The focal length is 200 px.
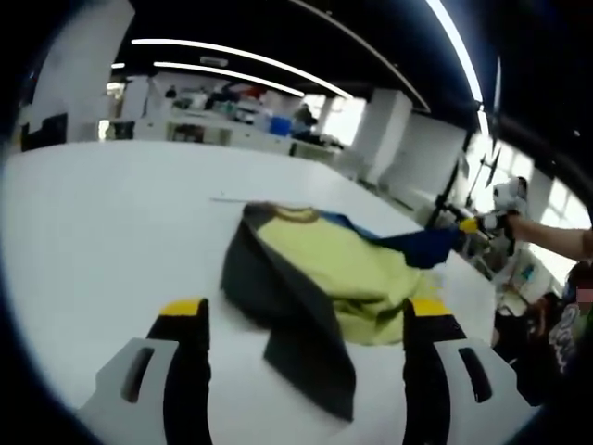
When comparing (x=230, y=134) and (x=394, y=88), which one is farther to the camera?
(x=394, y=88)

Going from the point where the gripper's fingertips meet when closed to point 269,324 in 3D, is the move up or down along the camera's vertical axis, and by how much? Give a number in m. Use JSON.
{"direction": "down", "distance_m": 0.062}

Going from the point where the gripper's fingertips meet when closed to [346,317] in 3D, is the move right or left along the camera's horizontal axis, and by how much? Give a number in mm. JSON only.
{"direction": "right", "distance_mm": 50}

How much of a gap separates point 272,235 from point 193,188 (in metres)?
0.234

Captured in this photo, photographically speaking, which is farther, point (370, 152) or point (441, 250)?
point (370, 152)

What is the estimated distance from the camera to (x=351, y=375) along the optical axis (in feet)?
0.439

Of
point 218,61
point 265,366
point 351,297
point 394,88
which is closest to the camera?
point 265,366

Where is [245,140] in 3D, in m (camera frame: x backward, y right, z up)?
(-2.058, -0.680, 0.878)

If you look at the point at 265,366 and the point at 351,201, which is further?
the point at 351,201

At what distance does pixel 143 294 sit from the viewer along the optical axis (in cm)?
14.7

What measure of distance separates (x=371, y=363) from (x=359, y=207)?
1.750 ft

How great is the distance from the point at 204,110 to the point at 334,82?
147.15 inches

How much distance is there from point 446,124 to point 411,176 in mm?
1639

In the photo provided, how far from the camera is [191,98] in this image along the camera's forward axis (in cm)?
396.1

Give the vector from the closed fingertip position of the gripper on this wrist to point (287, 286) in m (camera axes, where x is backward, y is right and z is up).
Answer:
(-0.074, -0.015, -0.021)

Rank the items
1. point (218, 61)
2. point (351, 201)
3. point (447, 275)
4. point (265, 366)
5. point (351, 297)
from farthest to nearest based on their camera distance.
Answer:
point (218, 61) > point (351, 201) > point (447, 275) > point (351, 297) > point (265, 366)

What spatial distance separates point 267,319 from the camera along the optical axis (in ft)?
0.619

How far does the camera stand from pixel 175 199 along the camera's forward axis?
0.333 meters

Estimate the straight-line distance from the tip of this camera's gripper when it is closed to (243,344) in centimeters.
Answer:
9.4

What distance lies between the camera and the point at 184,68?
361.4 centimetres

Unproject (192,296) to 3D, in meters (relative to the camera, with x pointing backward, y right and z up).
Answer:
(-0.178, -0.123, -0.086)

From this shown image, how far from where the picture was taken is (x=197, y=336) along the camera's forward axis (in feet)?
0.223

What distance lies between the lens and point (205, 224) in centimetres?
29.9

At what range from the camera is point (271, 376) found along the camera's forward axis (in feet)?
0.428

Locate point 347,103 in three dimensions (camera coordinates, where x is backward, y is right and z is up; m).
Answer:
(-4.828, 1.223, 3.232)

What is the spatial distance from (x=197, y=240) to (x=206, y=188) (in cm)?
19.8

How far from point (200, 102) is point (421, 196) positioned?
5496 mm
